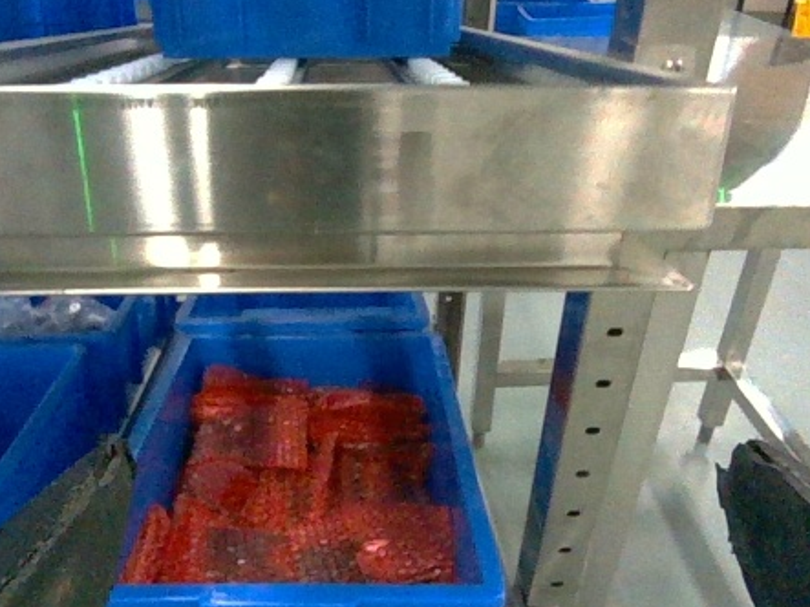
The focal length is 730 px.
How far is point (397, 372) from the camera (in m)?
1.001
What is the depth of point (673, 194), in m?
0.344
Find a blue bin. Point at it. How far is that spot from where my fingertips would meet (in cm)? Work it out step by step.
Where the fingertips would meet: at (421, 464), depth ≈ 10.1 cm
Blue bin: at (220, 313), depth ≈ 102.1 cm
Forward = object depth - fingertip depth = 102.1 - 10.1 = 92.0 cm
Right of the fingertips ≈ -19.9 cm
Down from the fingertips ≈ -0.2 cm
Distance = √(forward² + right² + down²) = √(92.0² + (-19.9)² + (-0.2)²) = 94.1 cm
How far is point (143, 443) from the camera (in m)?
0.741
